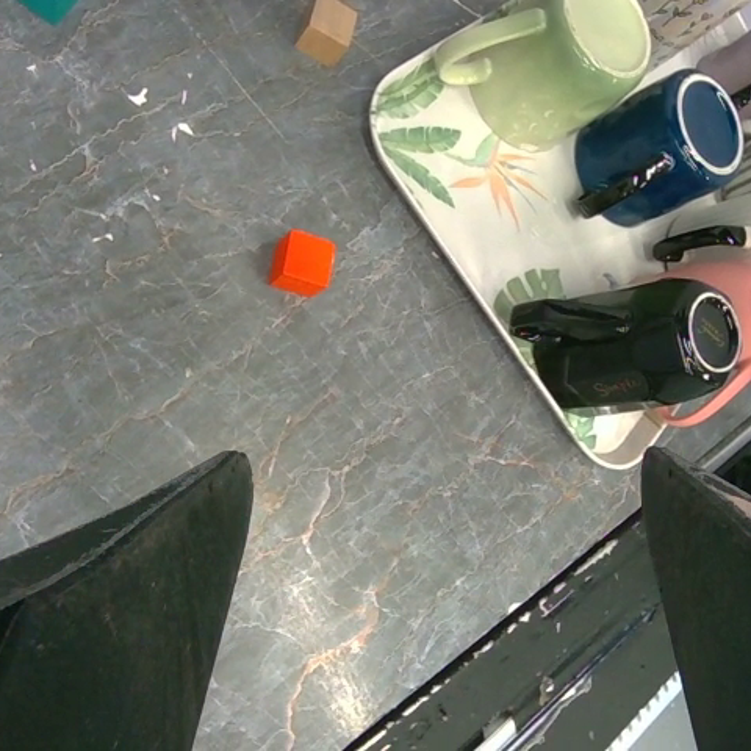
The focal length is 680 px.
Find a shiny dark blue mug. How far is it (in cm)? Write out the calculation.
Position in the image: (659, 149)
Endpoints: (584, 187), (738, 110)
Apparent size = √((738 − 584)² + (187 − 110)²) = 172 px
True size ≈ 11.6 cm
Distance from the camera = focal length × true size / apparent size = 680 × 11.6 / 172 = 45.9 cm
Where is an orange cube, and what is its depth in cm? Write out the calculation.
Position in the image: (305, 251)
Endpoints: (295, 293), (311, 234)
Apparent size = √((311 − 295)² + (293 − 234)²) = 61 px
True size ≈ 3.2 cm
Distance from the camera = focal length × true size / apparent size = 680 × 3.2 / 61 = 35.7 cm
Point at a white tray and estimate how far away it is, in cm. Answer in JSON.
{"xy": [488, 191], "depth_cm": 45.2}
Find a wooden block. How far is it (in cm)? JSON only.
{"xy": [327, 35], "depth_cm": 37.7}
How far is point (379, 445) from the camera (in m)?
0.39
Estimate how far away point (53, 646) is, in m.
0.07
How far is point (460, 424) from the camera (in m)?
0.42
